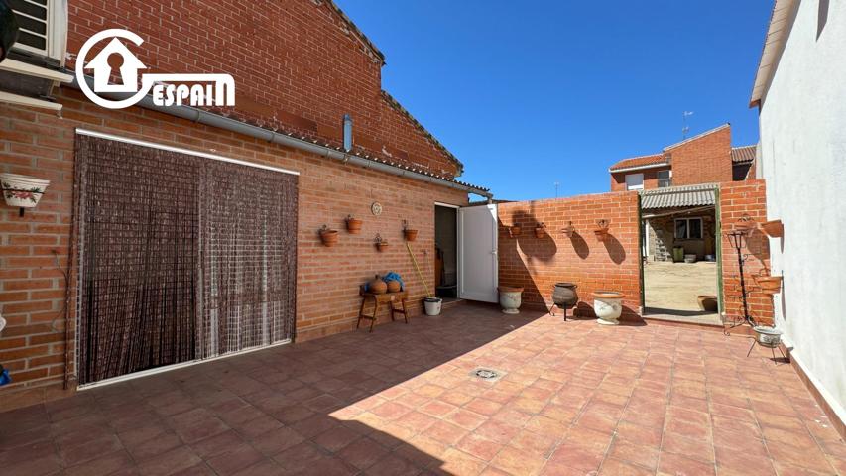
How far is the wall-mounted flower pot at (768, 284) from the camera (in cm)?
451.8
